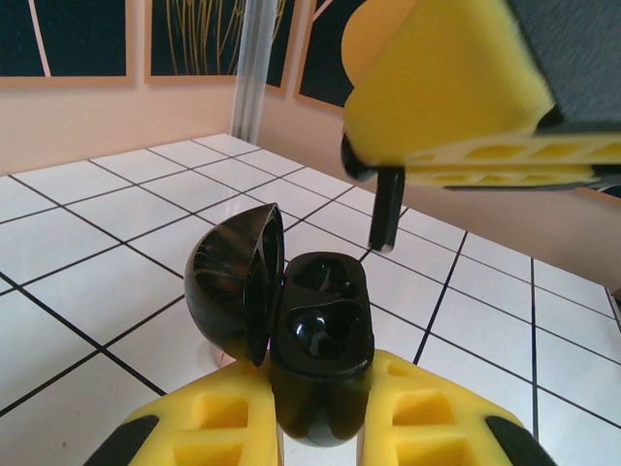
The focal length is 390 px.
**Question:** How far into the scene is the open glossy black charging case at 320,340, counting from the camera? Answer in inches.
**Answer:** 3.1 inches.

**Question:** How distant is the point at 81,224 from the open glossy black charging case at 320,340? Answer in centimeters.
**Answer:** 40.3 centimeters.

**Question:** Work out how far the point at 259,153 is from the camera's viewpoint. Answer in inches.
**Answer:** 28.2 inches.

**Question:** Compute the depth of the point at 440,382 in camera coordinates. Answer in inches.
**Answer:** 2.8 inches.

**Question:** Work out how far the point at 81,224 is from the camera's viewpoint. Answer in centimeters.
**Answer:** 40.1 centimeters.

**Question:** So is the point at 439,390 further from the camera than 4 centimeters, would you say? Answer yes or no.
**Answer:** Yes.

